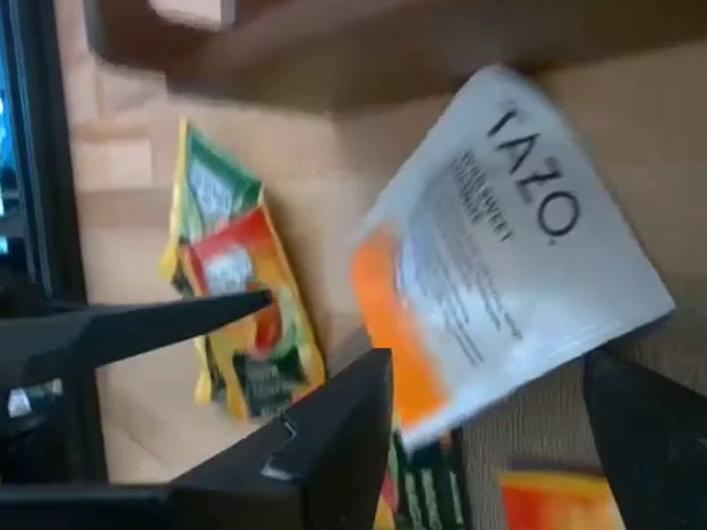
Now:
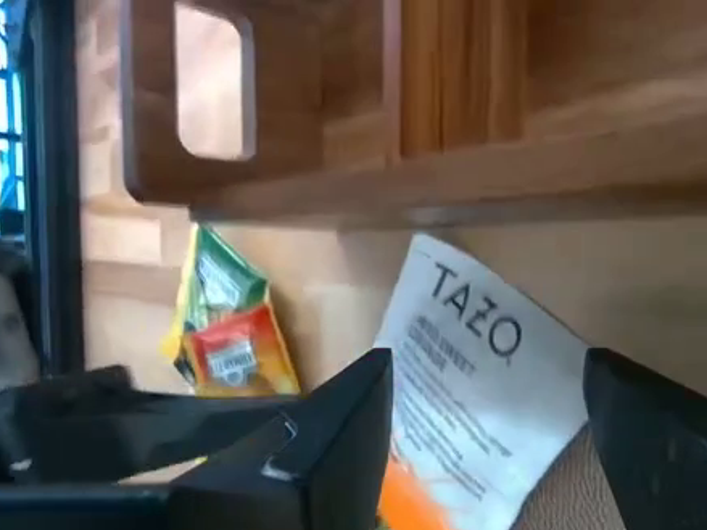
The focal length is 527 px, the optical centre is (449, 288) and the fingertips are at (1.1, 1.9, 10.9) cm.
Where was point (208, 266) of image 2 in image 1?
[199, 174]
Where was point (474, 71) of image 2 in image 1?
out of view
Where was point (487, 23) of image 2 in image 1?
out of view
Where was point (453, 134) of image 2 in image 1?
out of view
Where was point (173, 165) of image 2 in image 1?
[140, 23]
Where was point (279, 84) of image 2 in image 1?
out of view
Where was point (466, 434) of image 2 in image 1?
[481, 301]
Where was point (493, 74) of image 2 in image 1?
out of view
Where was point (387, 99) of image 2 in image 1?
out of view
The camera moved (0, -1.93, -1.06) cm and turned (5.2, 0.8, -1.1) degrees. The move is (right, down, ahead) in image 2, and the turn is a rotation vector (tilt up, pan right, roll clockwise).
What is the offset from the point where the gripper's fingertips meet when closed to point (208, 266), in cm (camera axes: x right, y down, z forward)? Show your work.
Match in image 1: (199, 174)
Lens distortion: small
Without the rotation = (199, 174) rotated by (-5.2, -0.8, 1.1) degrees = (196, 218)
Parallax in y = 218 - 266 = -48 px
Pixels from centre = 218 - 288 = -70 px
Depth = (focal length × move down - pixels from centre × move ahead) / parallax = (527 × (-1.93) - (-70) × (-1.06)) / (-48) = (-1017.11 - 74.2) / (-48) = -1091.31 / (-48) = 22.7 cm
Right of the camera = (x - centre x) × depth / focal length = (208 - 449) × 22.7 / 527 = -10.4 cm
Down from the camera = (y - centre y) × depth / focal length = (266 - 288) × 22.7 / 527 = -0.9 cm
From the fingertips = (right, down, depth) - fingertips = (-10.4, -0.9, 22.7) - (1.1, 1.9, 10.9) = (-11.5, -2.8, 11.8) cm
Between the fingers? no
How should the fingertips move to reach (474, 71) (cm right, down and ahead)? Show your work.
Match in image 1: out of view, so can't triangulate
Depth ≈ 10.8 cm
Right of the camera = (x - centre x) × depth / focal length = (474 - 449) × 10.8 / 527 = 0.5 cm
Down from the camera = (y - centre y) × depth / focal length = (71 - 288) × 10.8 / 527 = -4.4 cm
From the fingertips = (right, down, depth) - fingertips = (0.5, -4.4, 10.8) - (1.1, 1.9, 10.9) = (-0.6, -6.3, -0.1) cm
Between the fingers? no
